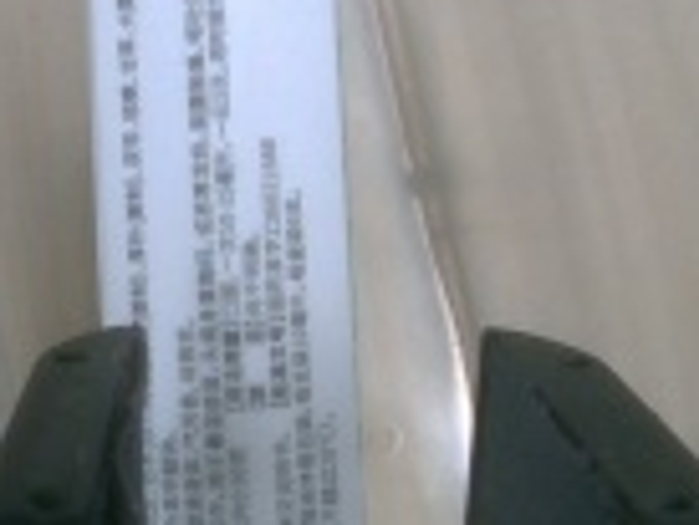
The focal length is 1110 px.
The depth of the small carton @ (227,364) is 5in.
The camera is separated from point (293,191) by 5in.
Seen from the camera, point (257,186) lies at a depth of 5in.
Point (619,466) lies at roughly 3in from the camera.
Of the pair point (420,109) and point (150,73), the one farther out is point (420,109).
